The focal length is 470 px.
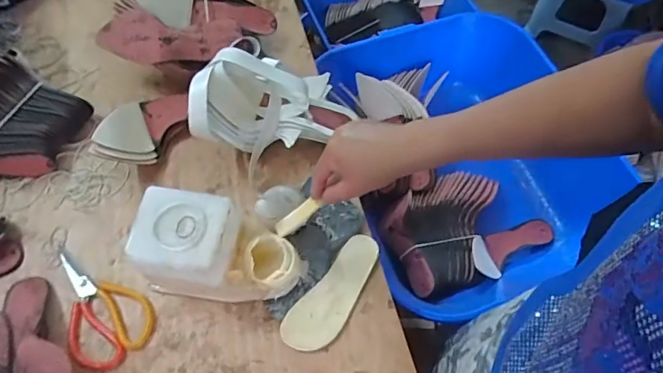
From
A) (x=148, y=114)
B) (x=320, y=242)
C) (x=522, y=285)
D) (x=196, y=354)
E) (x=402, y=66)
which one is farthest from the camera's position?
(x=402, y=66)

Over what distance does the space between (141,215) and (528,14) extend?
1.827 meters

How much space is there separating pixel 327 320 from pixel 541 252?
524 mm

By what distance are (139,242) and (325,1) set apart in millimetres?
1265

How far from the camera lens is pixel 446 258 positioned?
0.906 metres

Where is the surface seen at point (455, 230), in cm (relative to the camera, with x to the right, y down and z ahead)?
(24.3, 8.6, 93.0)

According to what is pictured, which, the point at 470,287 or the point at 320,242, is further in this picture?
the point at 470,287

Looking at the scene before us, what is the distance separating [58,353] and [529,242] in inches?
32.69

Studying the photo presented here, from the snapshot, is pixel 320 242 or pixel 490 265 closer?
pixel 320 242

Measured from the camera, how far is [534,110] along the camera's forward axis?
1.397 feet

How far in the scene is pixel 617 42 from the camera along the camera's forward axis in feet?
5.498

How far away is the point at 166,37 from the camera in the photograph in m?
0.744

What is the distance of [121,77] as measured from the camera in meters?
0.840

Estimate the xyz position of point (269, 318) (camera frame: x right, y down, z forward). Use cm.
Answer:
(-8.5, 18.0, 64.4)

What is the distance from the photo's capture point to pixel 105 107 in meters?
0.809

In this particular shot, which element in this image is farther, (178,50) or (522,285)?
(522,285)

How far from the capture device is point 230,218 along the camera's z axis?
58.7 cm

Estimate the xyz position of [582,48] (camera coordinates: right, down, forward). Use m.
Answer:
(0.972, -0.533, 1.826)

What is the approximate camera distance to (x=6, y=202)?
72.6cm

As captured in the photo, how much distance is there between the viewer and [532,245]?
3.137 feet

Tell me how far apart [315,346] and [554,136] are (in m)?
0.392

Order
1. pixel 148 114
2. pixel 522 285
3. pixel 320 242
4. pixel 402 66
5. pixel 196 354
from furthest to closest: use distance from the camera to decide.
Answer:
pixel 402 66 > pixel 522 285 > pixel 148 114 > pixel 320 242 > pixel 196 354

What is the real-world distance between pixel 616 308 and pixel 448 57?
914 millimetres
